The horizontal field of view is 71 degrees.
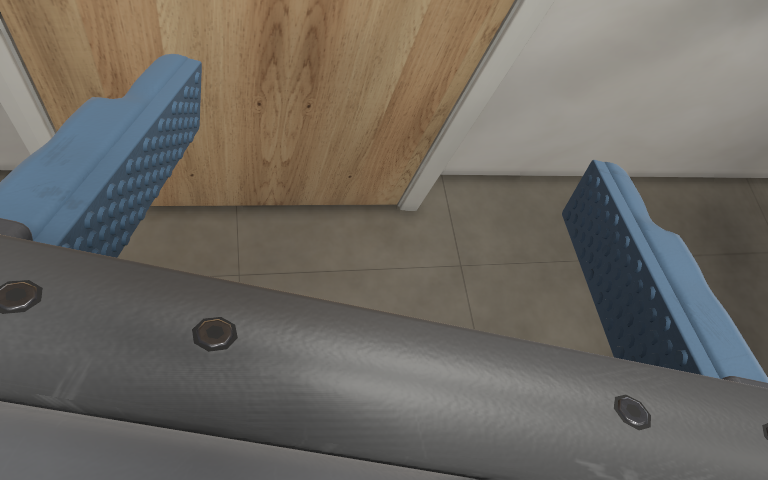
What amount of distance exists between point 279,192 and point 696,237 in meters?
1.368

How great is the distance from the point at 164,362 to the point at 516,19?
0.988 metres

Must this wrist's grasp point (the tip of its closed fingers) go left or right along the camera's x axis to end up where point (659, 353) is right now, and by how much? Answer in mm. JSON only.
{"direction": "right", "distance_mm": 50}

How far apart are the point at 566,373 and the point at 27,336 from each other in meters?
0.061

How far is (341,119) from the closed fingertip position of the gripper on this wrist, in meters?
1.017

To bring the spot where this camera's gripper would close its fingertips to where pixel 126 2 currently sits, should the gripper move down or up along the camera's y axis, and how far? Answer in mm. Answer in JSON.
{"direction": "up", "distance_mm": 325}

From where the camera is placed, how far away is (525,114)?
1.401 meters

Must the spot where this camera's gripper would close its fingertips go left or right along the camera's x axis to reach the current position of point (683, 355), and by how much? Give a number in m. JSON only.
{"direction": "right", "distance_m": 0.051}

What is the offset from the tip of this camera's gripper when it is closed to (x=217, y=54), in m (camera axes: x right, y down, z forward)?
(-0.287, -0.289, 0.771)

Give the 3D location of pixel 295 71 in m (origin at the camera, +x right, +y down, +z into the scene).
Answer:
(-0.161, -0.307, 0.986)

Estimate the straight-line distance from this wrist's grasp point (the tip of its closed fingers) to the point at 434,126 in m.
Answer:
1.089

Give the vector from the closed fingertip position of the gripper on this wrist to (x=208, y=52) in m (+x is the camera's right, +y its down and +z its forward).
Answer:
(-0.300, -0.290, 0.764)

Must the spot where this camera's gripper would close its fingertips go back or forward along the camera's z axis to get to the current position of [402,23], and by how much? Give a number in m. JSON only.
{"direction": "forward", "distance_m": 0.767}

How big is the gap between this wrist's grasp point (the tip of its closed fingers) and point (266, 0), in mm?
787

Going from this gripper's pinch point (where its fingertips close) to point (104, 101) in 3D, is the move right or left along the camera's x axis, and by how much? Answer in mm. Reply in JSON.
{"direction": "left", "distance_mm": 61}

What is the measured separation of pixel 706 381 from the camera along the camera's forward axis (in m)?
0.073

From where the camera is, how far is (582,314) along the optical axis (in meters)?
1.553

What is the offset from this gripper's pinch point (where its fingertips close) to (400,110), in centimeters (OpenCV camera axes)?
(3.1, -24.5, 98.8)

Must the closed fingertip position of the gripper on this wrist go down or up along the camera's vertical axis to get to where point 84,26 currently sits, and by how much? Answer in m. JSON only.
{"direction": "up", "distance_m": 0.301}

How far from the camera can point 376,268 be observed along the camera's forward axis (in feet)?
4.752
